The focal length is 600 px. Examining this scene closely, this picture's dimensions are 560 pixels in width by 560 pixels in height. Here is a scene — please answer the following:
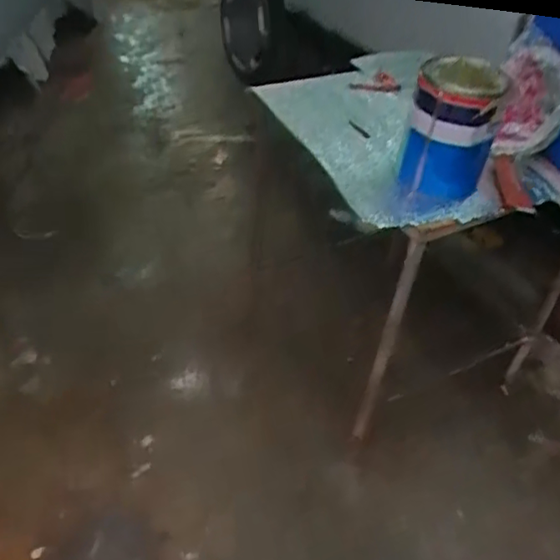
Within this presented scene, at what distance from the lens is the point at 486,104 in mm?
931

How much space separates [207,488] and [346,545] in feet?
1.316

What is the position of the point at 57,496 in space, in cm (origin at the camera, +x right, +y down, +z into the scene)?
(-54.5, 52.9, 146.5)

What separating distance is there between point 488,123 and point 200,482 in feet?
3.913

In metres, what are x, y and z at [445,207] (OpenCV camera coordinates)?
(0.284, -0.124, 1.025)

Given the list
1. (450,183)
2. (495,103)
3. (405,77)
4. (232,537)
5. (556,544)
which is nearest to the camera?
(495,103)

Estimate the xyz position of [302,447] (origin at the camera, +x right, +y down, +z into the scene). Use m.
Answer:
(0.062, 0.453, 1.619)

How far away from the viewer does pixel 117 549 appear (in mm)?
1340

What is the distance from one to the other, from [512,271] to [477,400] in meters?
0.504

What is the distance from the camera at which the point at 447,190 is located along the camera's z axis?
1.030 m

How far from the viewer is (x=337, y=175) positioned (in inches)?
42.20

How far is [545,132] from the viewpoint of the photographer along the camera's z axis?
1.080 m

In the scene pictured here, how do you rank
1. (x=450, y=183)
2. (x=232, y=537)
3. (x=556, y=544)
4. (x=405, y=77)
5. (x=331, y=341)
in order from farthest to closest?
1. (x=331, y=341)
2. (x=232, y=537)
3. (x=556, y=544)
4. (x=405, y=77)
5. (x=450, y=183)

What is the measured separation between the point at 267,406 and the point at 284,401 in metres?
0.049

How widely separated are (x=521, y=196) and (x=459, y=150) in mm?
152

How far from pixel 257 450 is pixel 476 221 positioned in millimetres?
904

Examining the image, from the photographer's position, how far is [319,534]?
5.084 ft

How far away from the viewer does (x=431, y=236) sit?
40.64 inches

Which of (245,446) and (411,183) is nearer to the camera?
(411,183)

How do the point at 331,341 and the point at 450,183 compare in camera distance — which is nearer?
the point at 450,183

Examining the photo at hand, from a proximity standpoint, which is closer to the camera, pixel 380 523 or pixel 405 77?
pixel 405 77

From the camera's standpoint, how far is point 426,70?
944 mm

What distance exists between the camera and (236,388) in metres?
1.774
